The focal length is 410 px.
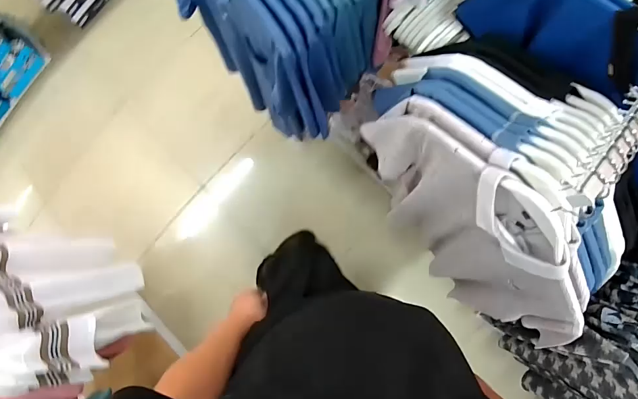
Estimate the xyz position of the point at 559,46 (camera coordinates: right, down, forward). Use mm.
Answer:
(341, -243, 488)

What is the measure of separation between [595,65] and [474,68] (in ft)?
0.596

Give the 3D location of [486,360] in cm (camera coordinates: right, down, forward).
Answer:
(63.1, 58.3, 133.1)

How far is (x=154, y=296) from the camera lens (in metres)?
1.568

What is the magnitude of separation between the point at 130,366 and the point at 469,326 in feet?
4.712

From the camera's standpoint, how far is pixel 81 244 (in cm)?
137.2

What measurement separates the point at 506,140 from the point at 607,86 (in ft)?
0.607

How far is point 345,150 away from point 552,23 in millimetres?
1097

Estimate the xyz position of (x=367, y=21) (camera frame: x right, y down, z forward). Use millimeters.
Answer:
(83, -329, 687)

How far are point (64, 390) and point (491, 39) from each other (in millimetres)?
1071

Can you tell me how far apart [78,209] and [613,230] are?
1.933 metres

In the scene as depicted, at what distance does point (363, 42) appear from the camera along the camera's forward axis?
730 millimetres

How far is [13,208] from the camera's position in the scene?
1661 millimetres

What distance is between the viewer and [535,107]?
0.487 meters

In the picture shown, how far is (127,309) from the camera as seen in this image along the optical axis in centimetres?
115.5

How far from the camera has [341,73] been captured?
0.750m

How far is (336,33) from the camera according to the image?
651mm

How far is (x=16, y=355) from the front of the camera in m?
0.561
